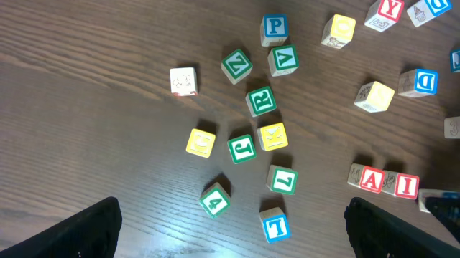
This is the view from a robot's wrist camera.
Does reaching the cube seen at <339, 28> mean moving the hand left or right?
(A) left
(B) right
B
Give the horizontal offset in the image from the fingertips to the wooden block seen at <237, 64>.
Right by 0.3 inches.
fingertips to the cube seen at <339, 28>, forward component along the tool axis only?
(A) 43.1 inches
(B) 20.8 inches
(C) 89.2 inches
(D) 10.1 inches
D
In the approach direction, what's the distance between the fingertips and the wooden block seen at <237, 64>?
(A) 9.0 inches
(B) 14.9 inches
A
